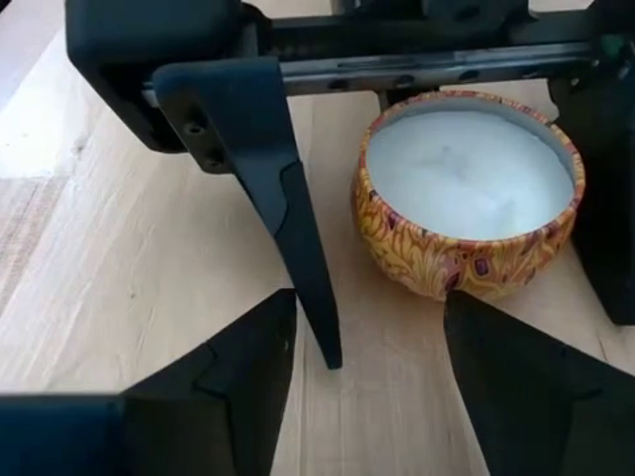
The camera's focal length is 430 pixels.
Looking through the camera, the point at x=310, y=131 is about 17.7 cm away.
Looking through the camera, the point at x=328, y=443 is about 10.8 cm away.
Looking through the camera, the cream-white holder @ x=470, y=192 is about 10.9 cm away.
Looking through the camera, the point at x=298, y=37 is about 11.6 cm away.
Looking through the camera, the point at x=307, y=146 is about 17.2 cm away.
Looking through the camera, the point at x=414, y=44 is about 11.7 cm away.
